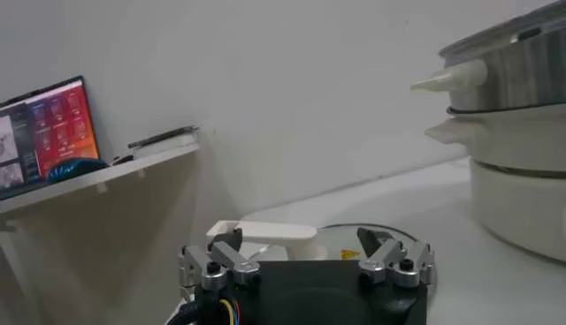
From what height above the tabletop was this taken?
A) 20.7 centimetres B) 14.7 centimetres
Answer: A
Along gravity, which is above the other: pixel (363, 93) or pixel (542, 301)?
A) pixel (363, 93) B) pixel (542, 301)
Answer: A
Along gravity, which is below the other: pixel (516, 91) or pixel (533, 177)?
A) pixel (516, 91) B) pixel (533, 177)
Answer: B
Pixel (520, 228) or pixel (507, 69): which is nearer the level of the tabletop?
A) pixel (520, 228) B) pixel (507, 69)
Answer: A
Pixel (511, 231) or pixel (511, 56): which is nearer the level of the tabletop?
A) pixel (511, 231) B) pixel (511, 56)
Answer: A
